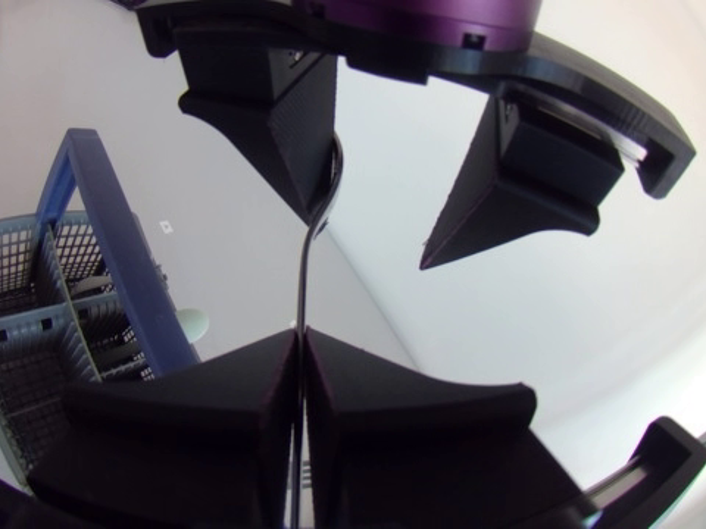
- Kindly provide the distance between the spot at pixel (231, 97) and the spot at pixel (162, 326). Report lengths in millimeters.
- They're about 78 mm apart.
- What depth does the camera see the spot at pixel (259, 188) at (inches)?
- About 23.3 in.
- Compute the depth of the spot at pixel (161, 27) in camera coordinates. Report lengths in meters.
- About 0.069 m from the camera.
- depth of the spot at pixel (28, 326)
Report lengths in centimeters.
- Somewhere near 13.0 cm.
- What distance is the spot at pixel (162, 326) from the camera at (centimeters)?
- 10.0 cm.
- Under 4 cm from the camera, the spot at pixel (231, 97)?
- nope
